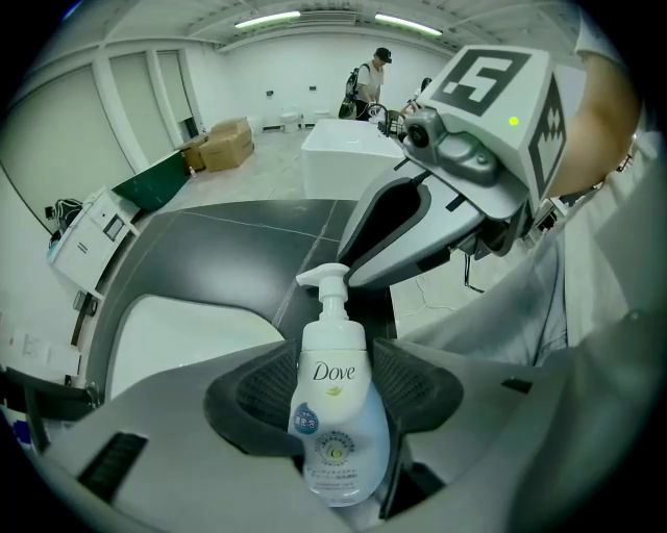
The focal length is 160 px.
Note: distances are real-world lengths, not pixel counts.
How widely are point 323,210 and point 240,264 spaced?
0.476 feet

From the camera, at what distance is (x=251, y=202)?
251mm

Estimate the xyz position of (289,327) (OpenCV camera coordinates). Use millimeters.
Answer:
(-44, 62, 146)

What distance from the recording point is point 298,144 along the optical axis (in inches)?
105.67

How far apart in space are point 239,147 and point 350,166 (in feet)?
7.70

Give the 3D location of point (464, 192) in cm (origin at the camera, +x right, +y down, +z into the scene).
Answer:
(7.8, -4.4, 7.4)

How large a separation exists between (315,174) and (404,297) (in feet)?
3.41

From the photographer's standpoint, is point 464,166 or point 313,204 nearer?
point 464,166

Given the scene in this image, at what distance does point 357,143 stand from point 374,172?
1060 millimetres

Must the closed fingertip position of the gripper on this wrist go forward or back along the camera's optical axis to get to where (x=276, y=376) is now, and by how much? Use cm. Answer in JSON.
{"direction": "back", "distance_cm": 4.2}

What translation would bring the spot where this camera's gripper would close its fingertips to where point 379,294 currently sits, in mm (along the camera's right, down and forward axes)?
(41, -22, 55)

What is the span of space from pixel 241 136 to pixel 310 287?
3258 millimetres

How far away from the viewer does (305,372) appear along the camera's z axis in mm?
91

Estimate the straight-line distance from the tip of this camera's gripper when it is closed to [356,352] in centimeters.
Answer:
1.6

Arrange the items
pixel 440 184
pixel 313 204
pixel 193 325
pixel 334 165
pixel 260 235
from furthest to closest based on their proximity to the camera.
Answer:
pixel 334 165
pixel 313 204
pixel 260 235
pixel 193 325
pixel 440 184

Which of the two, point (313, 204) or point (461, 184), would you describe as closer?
point (461, 184)

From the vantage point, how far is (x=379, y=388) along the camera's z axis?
8.1cm

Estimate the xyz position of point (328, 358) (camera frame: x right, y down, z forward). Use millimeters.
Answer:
(-4, 59, 91)

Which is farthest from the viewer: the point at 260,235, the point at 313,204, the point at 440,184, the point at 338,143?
the point at 338,143

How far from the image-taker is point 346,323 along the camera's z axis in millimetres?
103

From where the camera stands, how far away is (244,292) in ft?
0.54

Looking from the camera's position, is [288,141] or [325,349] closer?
[325,349]

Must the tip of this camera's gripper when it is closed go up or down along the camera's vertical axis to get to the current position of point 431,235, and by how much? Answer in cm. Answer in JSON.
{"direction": "up", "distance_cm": 7.1}

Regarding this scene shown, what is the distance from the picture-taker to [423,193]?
9.9 centimetres

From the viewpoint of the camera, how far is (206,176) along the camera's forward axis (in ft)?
6.36

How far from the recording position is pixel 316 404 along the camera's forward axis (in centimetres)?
7.7

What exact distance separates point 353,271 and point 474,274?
1.53 metres
